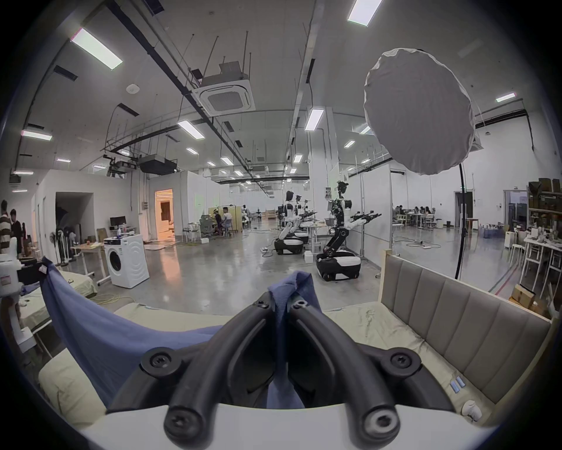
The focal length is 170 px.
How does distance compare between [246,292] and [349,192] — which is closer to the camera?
[246,292]

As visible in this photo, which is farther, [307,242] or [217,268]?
[307,242]

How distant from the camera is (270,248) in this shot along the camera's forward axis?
4670 mm

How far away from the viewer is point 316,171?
5.980m

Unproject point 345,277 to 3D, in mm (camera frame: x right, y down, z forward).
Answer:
(1030, 817, 2438)

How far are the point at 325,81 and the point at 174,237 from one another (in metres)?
8.076

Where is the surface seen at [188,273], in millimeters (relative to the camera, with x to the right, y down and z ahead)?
(-1849, 958, 2938)

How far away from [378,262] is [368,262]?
0.404 meters

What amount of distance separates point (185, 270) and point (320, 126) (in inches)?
259.91

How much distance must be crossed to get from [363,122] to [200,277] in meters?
8.037

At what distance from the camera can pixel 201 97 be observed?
224.5 cm

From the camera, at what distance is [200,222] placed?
6.268 meters

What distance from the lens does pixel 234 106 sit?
275.7 cm

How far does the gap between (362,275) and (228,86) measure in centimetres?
394.2

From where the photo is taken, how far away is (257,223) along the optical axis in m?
7.261

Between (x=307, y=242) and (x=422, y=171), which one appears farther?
(x=307, y=242)

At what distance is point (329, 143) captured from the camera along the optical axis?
18.999ft

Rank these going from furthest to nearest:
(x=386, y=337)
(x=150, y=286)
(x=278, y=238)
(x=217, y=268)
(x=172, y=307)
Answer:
(x=278, y=238)
(x=217, y=268)
(x=150, y=286)
(x=172, y=307)
(x=386, y=337)

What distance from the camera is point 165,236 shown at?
6.383 meters

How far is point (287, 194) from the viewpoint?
4.211 meters

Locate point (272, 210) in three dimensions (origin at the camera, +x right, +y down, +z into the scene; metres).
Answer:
(-0.386, -0.652, 7.226)

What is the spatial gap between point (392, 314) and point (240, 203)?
7.036m

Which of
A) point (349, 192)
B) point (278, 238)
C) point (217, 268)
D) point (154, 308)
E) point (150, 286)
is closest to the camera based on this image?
point (154, 308)
